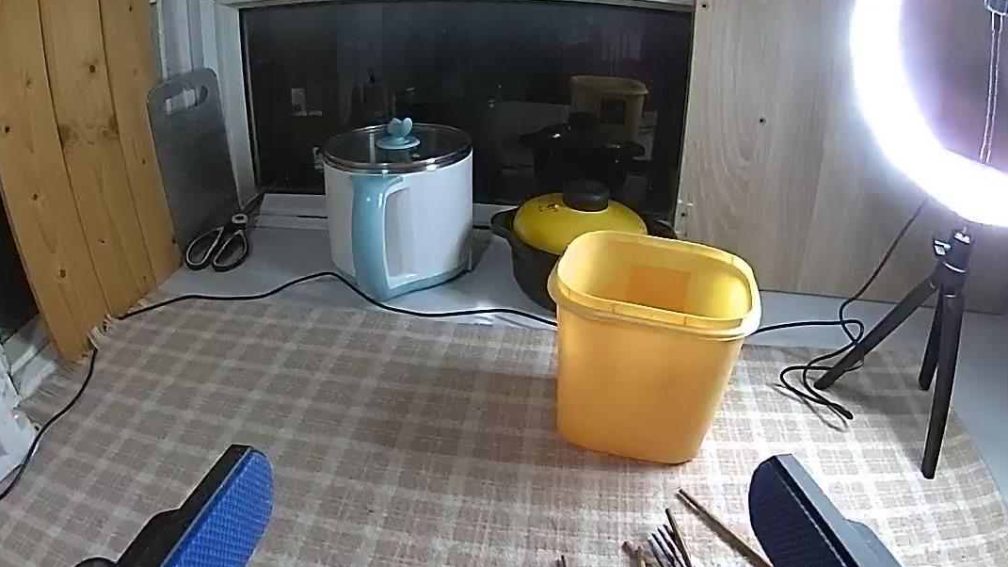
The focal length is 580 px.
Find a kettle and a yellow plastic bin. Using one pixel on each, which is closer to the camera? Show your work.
Kettle: pixel (400, 210), depth: about 60.6 cm
Yellow plastic bin: pixel (649, 347), depth: about 37.6 cm
Comparison: 37.6 < 60.6
Closer: yellow plastic bin
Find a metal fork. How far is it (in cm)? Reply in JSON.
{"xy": [678, 558], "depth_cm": 35.8}
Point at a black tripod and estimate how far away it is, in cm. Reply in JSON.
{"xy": [941, 356], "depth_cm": 40.1}
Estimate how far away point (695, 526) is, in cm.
38.4
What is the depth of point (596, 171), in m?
0.786
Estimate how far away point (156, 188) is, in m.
0.651
